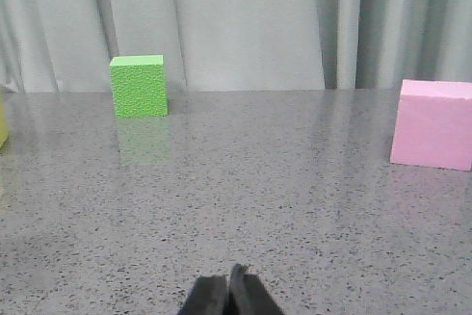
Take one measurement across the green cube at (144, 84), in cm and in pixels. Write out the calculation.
Actual span ≈ 6.0 cm
Edge pixels: (112, 88), (164, 83)
Apparent span = √((164 - 112)² + (88 - 83)²) = 52 px
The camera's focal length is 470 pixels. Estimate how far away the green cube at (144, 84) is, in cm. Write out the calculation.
Distance from the camera = focal length × actual span / apparent span = 470 × 6.0 / 52 = 54.2 cm
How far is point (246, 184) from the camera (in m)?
0.376
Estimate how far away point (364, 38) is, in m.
0.676
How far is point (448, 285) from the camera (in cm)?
25.1
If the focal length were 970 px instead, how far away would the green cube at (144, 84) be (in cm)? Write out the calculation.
Distance from the camera = focal length × actual span / apparent span = 970 × 6.0 / 52 = 111.9 cm
